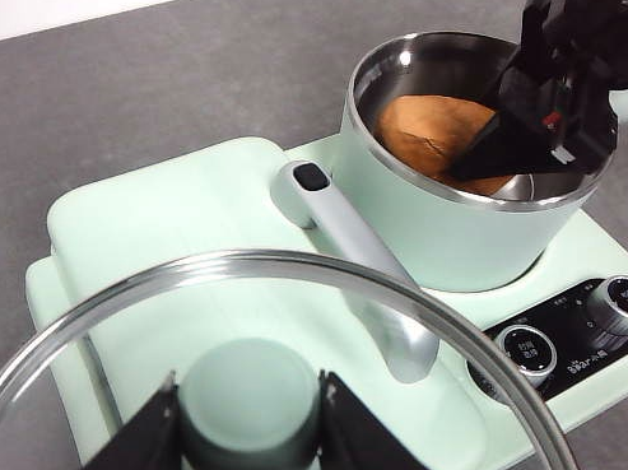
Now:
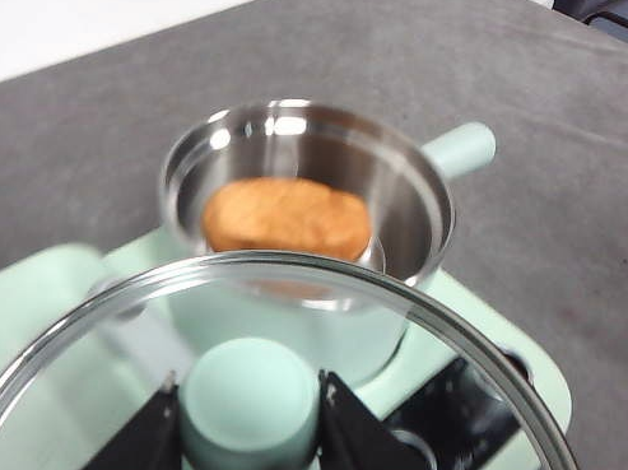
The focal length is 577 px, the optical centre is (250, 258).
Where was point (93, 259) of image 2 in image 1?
[276, 147]
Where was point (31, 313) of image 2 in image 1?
[227, 181]
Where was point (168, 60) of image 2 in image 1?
out of view
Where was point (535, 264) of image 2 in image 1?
out of view
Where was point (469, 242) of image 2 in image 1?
[610, 194]
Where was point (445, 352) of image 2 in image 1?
[577, 274]
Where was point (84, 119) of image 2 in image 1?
[254, 39]
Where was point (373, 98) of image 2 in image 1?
hidden
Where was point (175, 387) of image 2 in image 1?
on the gripper
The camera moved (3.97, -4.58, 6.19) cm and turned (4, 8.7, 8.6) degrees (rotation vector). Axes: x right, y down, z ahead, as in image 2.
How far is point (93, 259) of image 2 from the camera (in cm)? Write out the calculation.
Same point in image 1: (276, 147)
Lens distortion: small
Without the rotation = (276, 147) rotated by (-4, -8.7, -8.6) degrees = (175, 192)
Parallax in x = 175 - 93 = 82 px
Pixels from centre = 175 - 250 = -75 px
Depth = (focal length * move right - pixels from centre * move ahead) / parallax = (577 * 3.97 - (-75) * 6.19) / 82 = (2290.69 - (-464.25)) / 82 = 2754.94 / 82 = 33.6 cm
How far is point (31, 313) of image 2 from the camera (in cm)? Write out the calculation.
Same point in image 1: (227, 181)
Lens distortion: small
Without the rotation = (227, 181) rotated by (-4, -8.7, -8.6) degrees = (130, 232)
Parallax in x = 130 - 31 = 99 px
Pixels from centre = 130 - 250 = -120 px
Depth = (focal length * move right - pixels from centre * move ahead) / parallax = (577 * 3.97 - (-120) * 6.19) / 99 = (2290.69 - (-742.8)) / 99 = 3033.49 / 99 = 30.6 cm
